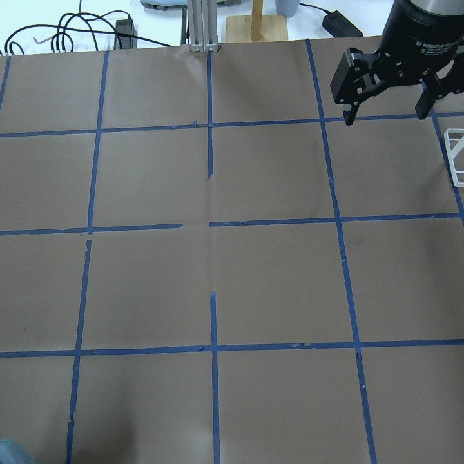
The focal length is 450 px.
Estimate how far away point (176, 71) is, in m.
1.05
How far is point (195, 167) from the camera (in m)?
0.94
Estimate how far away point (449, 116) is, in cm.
95.2
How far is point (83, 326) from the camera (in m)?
0.81
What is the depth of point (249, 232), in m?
0.87
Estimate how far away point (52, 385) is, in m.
0.78
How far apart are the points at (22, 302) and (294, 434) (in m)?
0.53
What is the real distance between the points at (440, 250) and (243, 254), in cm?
36.5
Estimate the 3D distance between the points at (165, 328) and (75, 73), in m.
0.65
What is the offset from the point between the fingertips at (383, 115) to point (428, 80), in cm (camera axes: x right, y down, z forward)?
1.9, -1.9, -7.6
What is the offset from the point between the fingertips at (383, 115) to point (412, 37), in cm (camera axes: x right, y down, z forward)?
-3.1, -3.8, -14.3
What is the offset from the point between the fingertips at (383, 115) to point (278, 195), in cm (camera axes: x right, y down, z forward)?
-7.6, 7.5, 33.3
